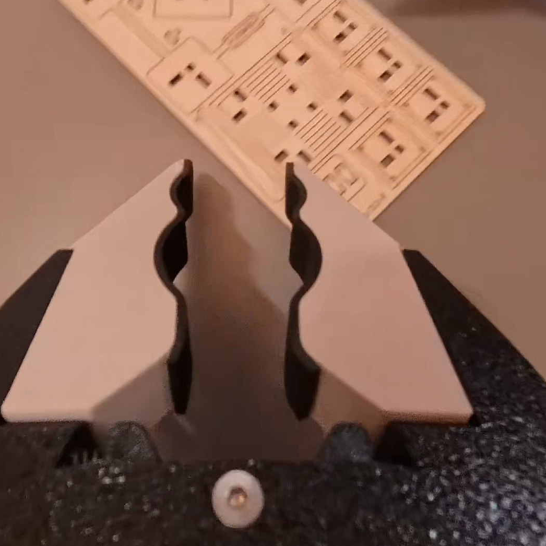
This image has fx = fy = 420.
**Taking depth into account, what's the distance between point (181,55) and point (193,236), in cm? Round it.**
around 8 cm

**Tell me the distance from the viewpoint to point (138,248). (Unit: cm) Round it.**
around 9 cm

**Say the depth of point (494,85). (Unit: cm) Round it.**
around 17 cm

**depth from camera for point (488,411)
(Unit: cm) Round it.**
around 7 cm

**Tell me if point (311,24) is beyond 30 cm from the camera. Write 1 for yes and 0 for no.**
0

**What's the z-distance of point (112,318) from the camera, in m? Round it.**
around 0.08 m

